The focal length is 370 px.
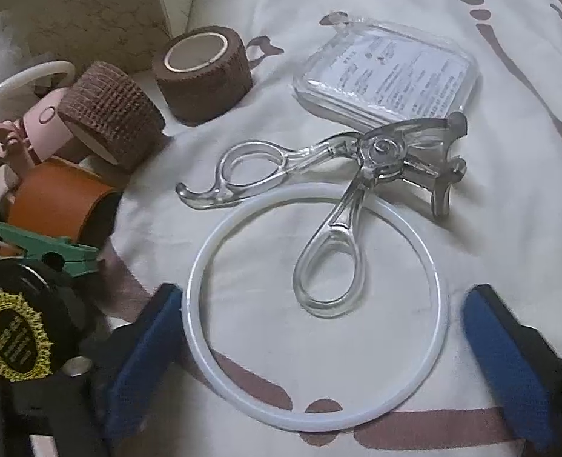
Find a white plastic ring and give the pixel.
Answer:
(203,266)

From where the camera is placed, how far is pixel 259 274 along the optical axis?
0.117 metres

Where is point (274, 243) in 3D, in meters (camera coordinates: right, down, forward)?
(-0.002, 0.005, 0.122)

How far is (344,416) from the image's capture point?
0.092 m

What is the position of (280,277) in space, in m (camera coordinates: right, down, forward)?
(0.000, 0.015, 0.116)

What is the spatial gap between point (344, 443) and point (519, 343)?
0.172 ft

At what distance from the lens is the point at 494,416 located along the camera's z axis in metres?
0.083

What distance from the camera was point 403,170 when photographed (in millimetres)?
118

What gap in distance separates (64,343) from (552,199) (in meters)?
0.172

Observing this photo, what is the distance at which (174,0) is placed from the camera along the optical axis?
0.172m

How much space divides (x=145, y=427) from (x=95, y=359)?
0.113 feet

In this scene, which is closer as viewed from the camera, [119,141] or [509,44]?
[119,141]

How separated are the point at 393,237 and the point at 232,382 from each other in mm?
68

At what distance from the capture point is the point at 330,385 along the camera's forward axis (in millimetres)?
99

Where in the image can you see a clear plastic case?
[391, 76]

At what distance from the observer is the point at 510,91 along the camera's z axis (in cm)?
14.4

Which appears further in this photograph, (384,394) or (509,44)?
(509,44)

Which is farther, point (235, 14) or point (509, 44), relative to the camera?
point (235, 14)

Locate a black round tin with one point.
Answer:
(16, 330)

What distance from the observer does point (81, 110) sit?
0.114 meters
